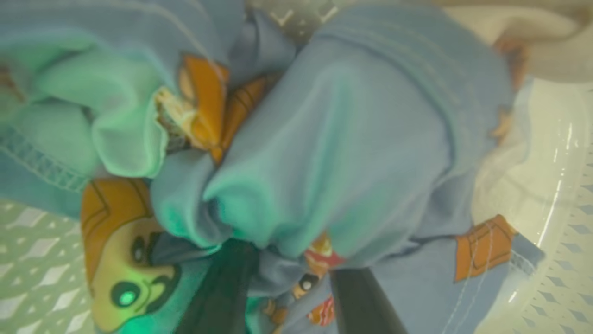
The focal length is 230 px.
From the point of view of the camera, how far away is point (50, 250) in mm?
85

